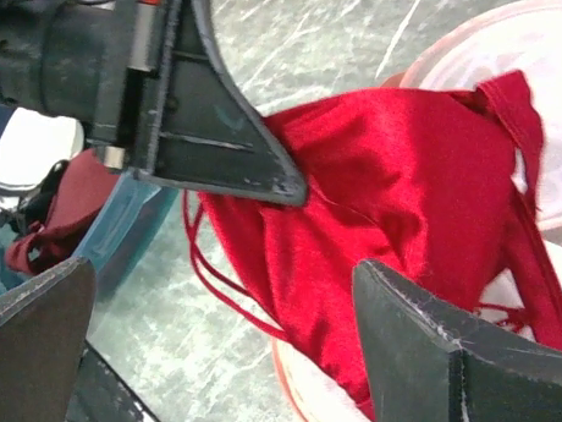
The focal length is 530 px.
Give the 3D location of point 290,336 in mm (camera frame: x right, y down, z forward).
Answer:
(4, 59, 253)

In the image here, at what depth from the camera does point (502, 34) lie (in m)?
0.364

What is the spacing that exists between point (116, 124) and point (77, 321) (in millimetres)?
121

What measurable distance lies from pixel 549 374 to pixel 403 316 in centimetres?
3.9

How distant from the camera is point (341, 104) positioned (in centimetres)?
25.1

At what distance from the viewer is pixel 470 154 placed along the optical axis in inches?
9.14

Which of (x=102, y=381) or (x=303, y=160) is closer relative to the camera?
(x=303, y=160)

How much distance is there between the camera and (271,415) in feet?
1.239

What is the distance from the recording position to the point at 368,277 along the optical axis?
0.440 ft

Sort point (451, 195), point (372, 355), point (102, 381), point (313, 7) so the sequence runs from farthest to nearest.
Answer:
point (313, 7), point (102, 381), point (451, 195), point (372, 355)

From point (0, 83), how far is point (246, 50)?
332mm

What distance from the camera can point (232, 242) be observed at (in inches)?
10.53

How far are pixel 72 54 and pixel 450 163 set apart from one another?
174 mm

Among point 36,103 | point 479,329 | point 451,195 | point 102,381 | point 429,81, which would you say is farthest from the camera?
point 102,381

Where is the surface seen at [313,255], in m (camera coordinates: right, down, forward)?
(0.015, 0.021, 0.255)

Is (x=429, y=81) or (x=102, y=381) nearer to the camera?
(x=429, y=81)

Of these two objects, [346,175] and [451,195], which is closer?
[451,195]

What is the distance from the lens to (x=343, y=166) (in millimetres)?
254

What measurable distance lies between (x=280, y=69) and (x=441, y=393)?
44.9 cm

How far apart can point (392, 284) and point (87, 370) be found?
0.448 meters

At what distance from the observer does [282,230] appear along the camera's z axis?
0.266m

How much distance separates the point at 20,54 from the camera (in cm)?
23.3

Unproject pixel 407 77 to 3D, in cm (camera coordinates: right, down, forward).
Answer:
(9.0, -9.6, 38.6)
